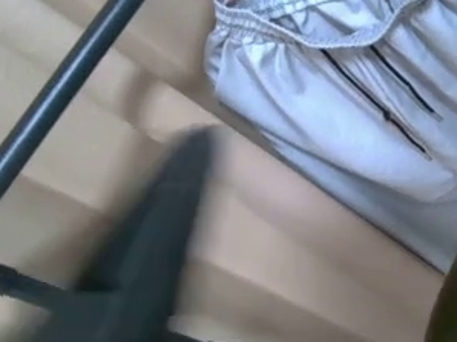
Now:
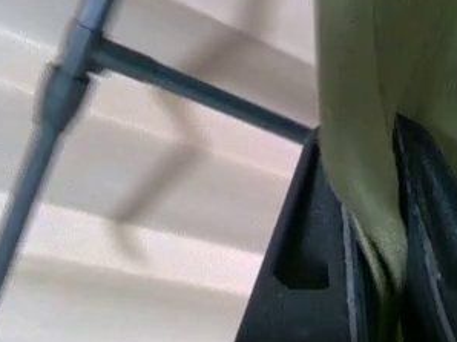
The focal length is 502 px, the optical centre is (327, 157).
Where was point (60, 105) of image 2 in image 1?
out of view
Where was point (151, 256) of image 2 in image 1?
out of view
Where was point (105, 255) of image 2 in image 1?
out of view
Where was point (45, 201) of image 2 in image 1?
out of view
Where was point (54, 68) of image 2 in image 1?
out of view
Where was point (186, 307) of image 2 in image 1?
out of view
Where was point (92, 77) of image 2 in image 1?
out of view
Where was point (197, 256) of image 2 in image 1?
out of view
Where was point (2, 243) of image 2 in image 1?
out of view
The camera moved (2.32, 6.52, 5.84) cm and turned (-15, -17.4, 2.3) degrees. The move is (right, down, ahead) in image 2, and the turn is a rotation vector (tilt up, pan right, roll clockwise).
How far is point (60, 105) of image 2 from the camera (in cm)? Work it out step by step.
In image 1: out of view, so can't triangulate
Depth: about 39.3 cm
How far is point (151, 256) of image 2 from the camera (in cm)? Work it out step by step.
In image 1: out of view, so can't triangulate
Depth: about 67.7 cm
